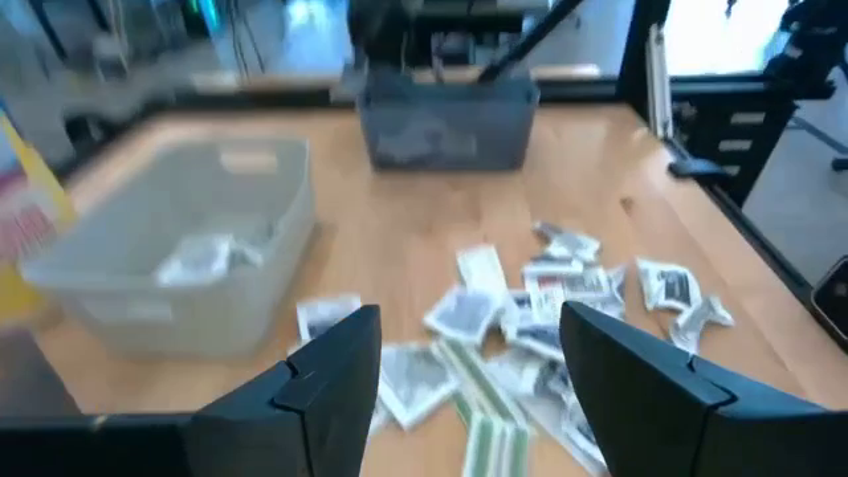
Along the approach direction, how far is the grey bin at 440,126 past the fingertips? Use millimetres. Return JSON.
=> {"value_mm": 370}
